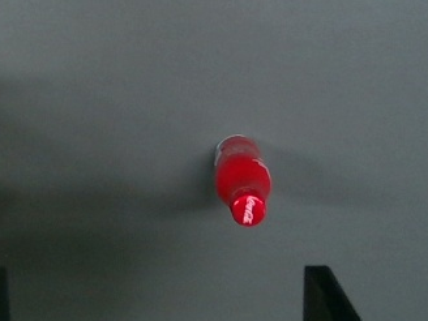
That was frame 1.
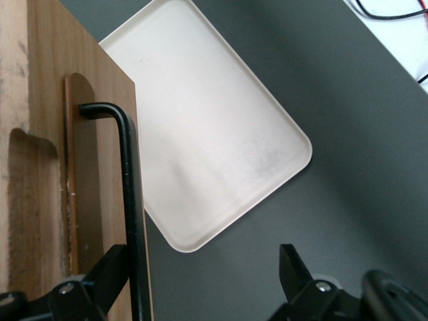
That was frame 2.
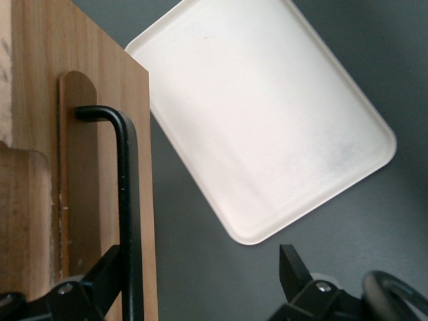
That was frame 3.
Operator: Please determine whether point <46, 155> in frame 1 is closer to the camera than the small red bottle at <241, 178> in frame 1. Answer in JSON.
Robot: {"result": false}
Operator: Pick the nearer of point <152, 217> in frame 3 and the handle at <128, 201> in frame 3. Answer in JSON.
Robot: {"result": "handle at <128, 201> in frame 3"}
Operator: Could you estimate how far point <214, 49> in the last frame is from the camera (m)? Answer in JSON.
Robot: {"result_m": 0.418}
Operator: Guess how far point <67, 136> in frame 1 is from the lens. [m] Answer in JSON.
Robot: {"result_m": 0.589}
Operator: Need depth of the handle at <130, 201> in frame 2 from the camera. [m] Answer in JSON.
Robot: {"result_m": 0.146}
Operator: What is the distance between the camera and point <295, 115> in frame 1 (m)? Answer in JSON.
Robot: {"result_m": 0.590}
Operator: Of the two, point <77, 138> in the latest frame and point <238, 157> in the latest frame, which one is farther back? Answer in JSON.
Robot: {"result": "point <238, 157> in the latest frame"}
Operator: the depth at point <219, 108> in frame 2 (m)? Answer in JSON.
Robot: {"result_m": 0.432}
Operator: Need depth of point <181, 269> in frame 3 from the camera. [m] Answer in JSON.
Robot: {"result_m": 0.416}
